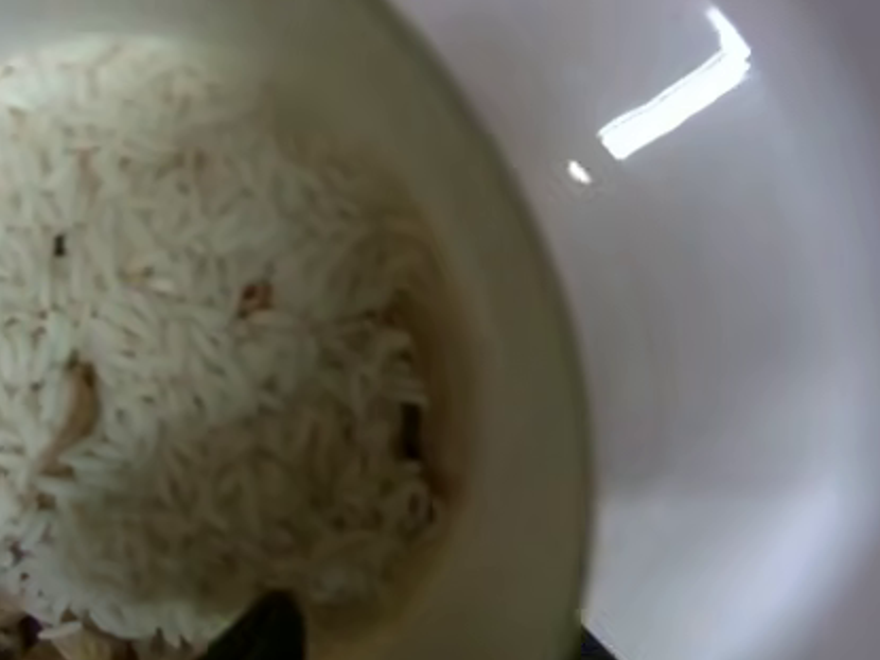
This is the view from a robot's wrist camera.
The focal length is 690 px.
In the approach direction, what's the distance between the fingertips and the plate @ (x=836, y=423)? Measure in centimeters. 2.3
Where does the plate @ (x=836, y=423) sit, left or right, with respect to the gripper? right
